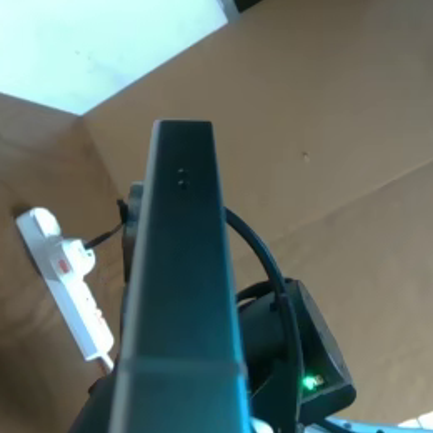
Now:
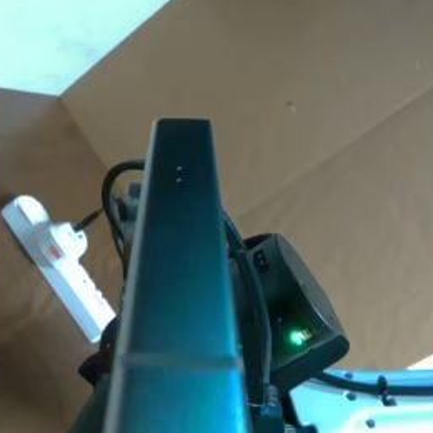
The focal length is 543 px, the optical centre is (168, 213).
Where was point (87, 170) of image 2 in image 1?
[101, 192]
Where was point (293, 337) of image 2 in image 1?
[306, 381]
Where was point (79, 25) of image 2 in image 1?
[113, 52]
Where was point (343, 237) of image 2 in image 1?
[341, 289]
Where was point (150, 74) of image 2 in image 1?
[173, 107]
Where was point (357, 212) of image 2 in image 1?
[357, 267]
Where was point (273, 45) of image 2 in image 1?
[296, 96]
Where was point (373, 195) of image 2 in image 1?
[375, 252]
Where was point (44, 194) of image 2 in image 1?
[58, 208]
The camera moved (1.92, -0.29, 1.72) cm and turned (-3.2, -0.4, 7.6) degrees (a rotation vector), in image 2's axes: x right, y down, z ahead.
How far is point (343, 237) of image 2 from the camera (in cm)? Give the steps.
In image 1: (341, 289)
Lens distortion: small
With the camera's turn undone = (341, 289) rotated by (3.2, 0.4, -7.6) degrees = (351, 235)
Disparity in x = 351 − 343 = 8 px, too small to triangulate
Depth ≈ 98.4 cm
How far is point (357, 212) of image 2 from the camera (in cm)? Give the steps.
In image 1: (357, 267)
Lens distortion: small
With the camera's turn undone = (357, 267) rotated by (3.2, 0.4, -7.6) degrees = (364, 211)
Disparity in x = 364 − 357 = 7 px, too small to triangulate
Depth ≈ 97.1 cm
